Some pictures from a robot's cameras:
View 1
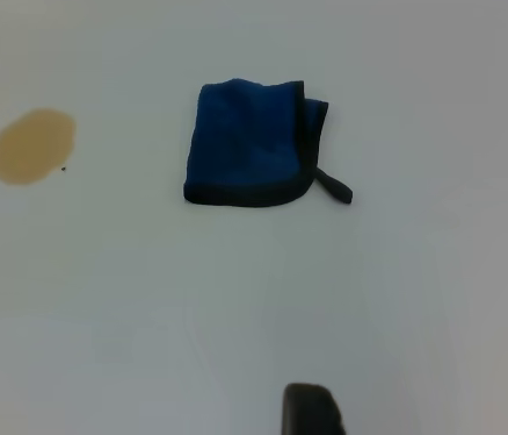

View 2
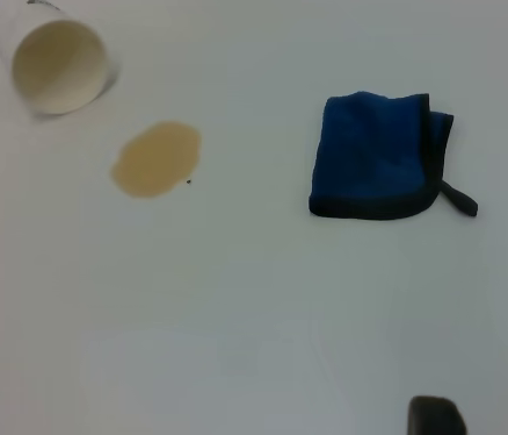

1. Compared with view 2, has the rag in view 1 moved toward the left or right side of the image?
left
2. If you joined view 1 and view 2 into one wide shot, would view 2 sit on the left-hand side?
yes
